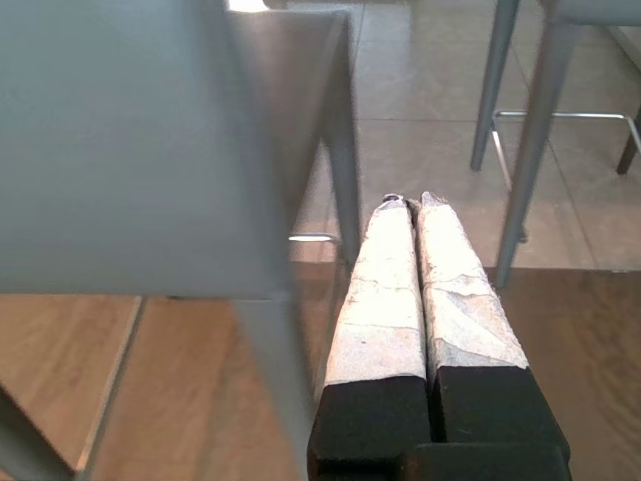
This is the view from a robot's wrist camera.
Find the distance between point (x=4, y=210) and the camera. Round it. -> around 28 centimetres
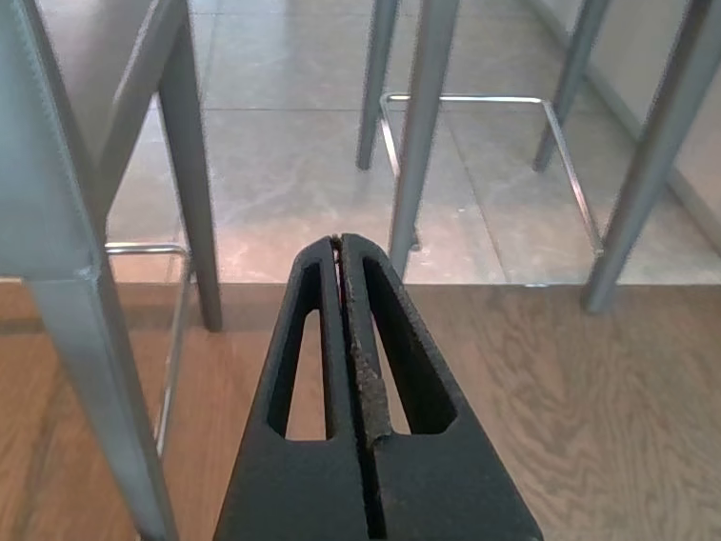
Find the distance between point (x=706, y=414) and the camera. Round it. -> around 100 centimetres
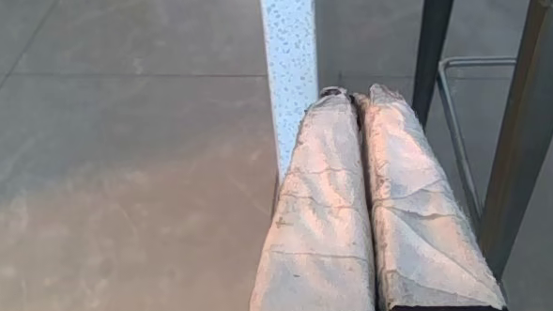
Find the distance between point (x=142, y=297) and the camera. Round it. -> around 93 centimetres
